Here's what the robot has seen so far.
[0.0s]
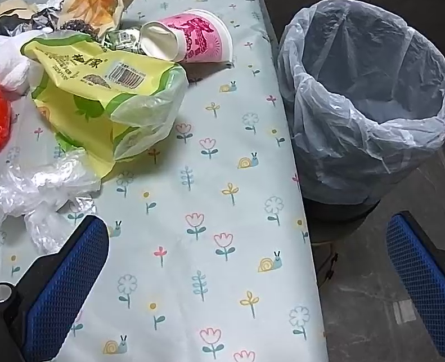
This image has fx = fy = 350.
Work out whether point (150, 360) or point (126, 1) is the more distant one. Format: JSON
{"answer": "point (126, 1)"}
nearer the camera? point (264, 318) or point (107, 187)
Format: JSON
{"answer": "point (264, 318)"}
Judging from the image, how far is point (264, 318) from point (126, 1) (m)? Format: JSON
{"answer_m": 0.372}
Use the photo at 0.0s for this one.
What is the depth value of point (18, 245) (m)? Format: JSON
{"answer_m": 0.273}
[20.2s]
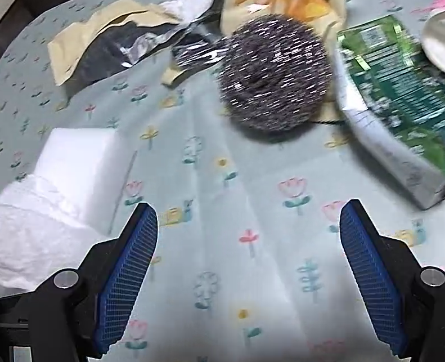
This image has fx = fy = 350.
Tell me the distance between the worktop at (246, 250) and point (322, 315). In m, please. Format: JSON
{"answer_m": 0.056}
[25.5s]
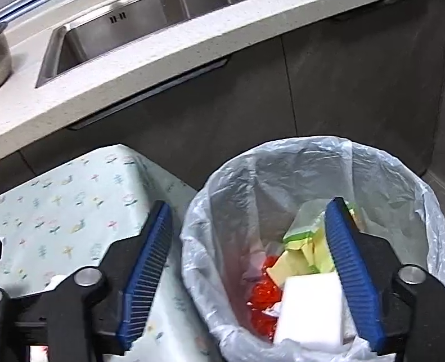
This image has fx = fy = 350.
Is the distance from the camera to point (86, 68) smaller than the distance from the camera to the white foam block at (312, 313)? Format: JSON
{"answer": false}
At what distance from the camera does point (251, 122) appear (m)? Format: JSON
{"answer_m": 0.661}
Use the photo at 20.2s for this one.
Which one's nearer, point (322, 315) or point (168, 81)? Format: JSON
{"answer": "point (322, 315)"}
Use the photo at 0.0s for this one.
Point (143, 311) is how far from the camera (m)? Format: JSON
{"answer_m": 0.252}
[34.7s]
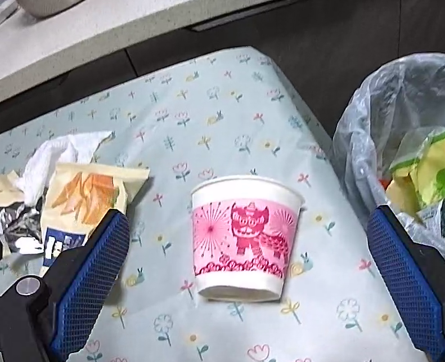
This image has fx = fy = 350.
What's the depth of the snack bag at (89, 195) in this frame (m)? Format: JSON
{"answer_m": 0.313}
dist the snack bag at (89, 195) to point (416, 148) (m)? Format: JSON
{"answer_m": 0.381}
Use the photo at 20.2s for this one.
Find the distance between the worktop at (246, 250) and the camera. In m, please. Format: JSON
{"answer_m": 0.194}
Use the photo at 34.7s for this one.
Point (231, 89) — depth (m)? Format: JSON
{"answer_m": 0.405}
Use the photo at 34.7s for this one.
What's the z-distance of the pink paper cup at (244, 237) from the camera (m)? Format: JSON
{"answer_m": 0.234}
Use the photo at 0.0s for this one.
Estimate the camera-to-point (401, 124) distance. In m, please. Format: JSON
{"answer_m": 0.341}
